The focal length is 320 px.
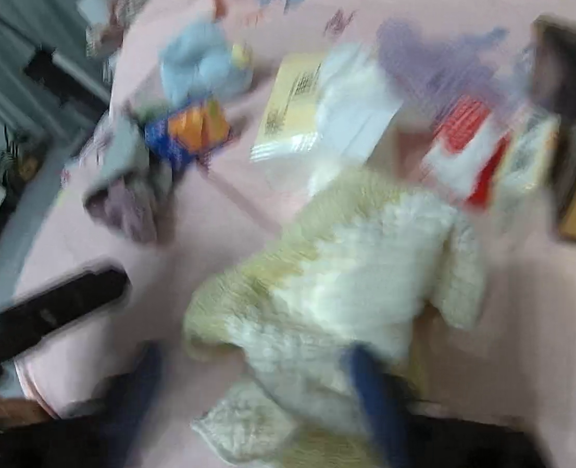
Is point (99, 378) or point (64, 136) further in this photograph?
point (64, 136)

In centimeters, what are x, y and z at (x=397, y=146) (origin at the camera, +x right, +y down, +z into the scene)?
(6.4, -5.2, 17.5)

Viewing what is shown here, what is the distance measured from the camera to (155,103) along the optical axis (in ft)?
0.968

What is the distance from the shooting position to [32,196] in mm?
1540

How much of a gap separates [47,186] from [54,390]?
187.1cm

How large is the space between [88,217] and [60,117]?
1.909m

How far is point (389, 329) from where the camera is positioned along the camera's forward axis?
0.112 metres

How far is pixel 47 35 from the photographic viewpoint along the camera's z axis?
1027 mm

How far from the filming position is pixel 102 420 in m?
0.060

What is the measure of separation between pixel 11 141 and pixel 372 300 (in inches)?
99.21

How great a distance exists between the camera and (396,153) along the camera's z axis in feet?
0.585

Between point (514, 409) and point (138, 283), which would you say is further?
point (138, 283)

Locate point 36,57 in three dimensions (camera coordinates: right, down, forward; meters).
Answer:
(-0.951, -0.738, 0.821)

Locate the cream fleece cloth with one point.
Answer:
[336,278]

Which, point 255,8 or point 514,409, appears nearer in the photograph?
point 514,409

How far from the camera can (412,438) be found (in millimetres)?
59

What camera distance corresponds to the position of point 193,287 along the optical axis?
20.9cm

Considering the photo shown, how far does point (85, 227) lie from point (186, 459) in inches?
10.50
